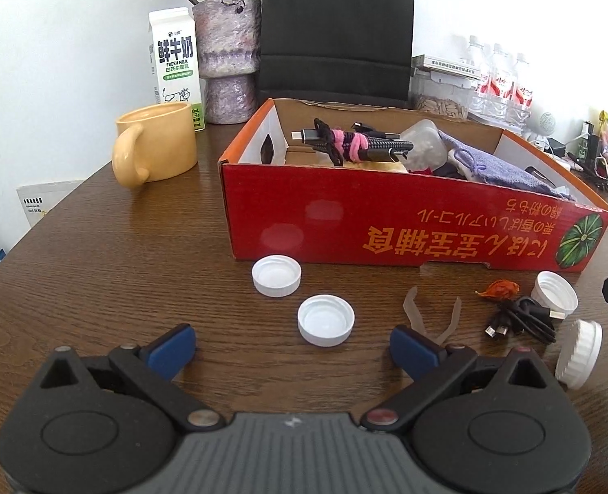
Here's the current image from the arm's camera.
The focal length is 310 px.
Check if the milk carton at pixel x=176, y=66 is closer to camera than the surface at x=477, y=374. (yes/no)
no
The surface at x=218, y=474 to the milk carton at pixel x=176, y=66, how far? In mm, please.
Straight line: 527 mm.
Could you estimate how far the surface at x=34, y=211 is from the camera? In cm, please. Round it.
Approximately 78 cm.
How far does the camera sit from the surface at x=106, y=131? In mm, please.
Roughly 624 mm.
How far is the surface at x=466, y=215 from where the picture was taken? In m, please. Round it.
Estimated at 0.17 m.
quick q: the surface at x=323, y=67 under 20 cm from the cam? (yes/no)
no
